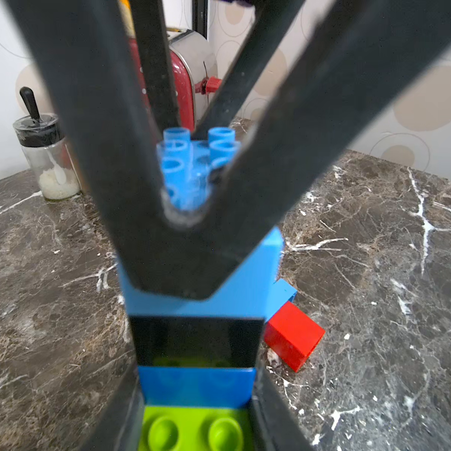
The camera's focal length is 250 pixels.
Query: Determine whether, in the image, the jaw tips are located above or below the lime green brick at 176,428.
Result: above
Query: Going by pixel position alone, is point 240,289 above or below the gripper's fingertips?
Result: above
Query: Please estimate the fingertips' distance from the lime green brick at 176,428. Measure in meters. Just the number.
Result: 0.028
